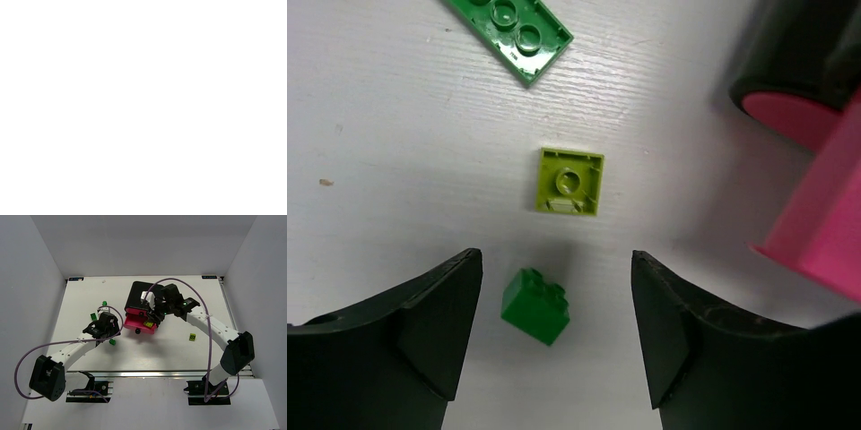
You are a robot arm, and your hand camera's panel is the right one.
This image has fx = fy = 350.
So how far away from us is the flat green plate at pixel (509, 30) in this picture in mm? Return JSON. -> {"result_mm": 173}
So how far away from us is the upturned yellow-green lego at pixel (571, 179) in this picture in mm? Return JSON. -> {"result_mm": 184}
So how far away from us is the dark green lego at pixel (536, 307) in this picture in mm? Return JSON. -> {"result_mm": 180}
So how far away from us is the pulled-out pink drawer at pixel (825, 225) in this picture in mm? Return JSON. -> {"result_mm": 109}
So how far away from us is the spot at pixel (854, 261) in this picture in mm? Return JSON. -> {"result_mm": 108}
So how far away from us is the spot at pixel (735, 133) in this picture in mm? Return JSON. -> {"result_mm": 205}
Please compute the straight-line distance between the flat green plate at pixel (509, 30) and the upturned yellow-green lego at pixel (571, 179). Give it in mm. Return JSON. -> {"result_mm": 80}
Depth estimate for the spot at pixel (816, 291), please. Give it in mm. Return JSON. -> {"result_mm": 235}
